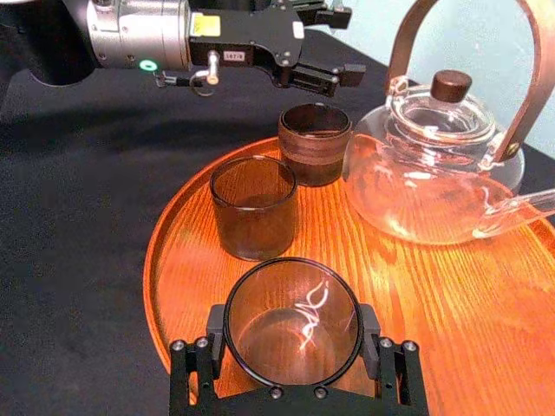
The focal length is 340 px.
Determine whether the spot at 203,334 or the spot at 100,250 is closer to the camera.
the spot at 203,334
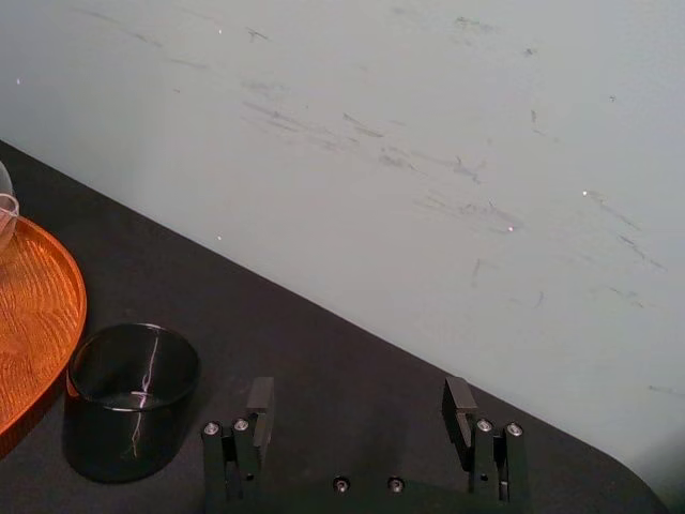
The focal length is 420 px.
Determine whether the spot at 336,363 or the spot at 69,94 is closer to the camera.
the spot at 336,363
